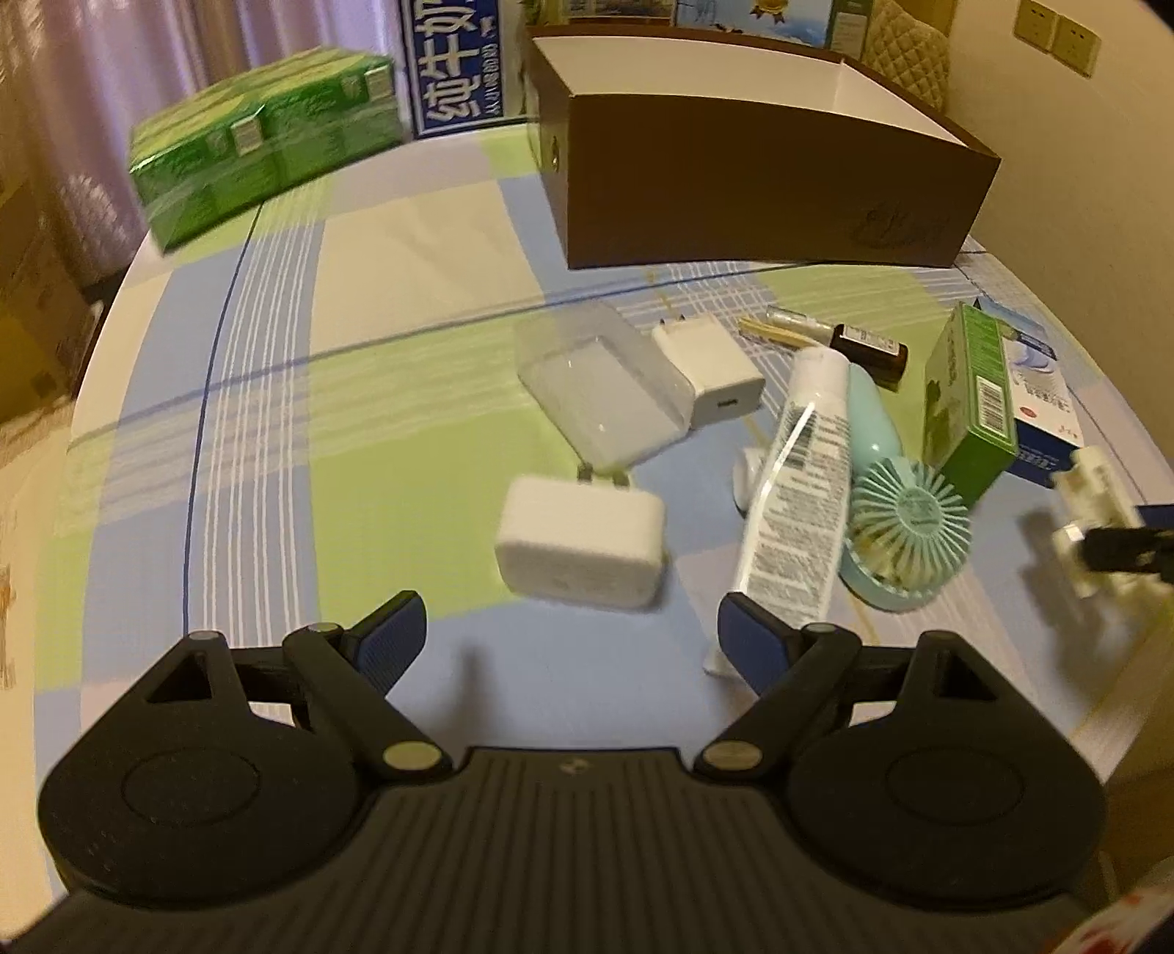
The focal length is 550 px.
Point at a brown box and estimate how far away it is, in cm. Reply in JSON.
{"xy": [679, 144], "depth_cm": 26.8}
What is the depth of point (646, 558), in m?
0.18
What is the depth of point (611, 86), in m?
0.43
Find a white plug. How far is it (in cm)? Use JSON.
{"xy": [572, 541], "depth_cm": 17.7}
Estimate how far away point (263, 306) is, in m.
0.32
